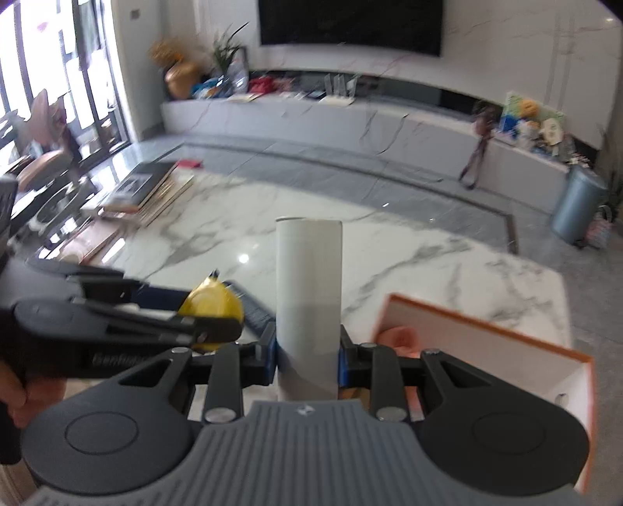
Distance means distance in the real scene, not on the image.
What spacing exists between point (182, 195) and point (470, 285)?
0.68m

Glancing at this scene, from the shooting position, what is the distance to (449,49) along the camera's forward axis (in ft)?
3.89

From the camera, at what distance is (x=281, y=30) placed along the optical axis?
146.0cm

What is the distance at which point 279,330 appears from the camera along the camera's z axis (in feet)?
0.38

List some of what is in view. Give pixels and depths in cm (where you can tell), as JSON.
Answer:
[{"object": "tape measure", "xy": [212, 307], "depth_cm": 19.1}, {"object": "orange box", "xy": [487, 342], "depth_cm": 28.3}, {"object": "white box", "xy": [308, 287], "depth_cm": 10.9}, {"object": "grey bin", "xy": [576, 206]}]

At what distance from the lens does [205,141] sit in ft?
6.69

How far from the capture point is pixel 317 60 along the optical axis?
1611 mm

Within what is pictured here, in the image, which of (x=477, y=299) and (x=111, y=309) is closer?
(x=111, y=309)

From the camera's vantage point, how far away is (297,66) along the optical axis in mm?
1707

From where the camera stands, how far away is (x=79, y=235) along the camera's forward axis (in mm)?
558

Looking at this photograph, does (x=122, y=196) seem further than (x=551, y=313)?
Yes

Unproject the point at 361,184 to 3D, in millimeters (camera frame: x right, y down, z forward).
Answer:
(286, -403, 1460)

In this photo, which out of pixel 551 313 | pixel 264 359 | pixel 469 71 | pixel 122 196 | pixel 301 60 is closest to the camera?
pixel 264 359

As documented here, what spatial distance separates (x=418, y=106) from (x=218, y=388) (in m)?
1.93

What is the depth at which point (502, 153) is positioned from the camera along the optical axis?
125.6 centimetres

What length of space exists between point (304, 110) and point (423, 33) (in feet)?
2.92

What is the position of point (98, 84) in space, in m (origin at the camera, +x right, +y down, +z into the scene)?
(-1.970, -1.684, 1.838)

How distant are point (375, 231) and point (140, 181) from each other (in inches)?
23.28
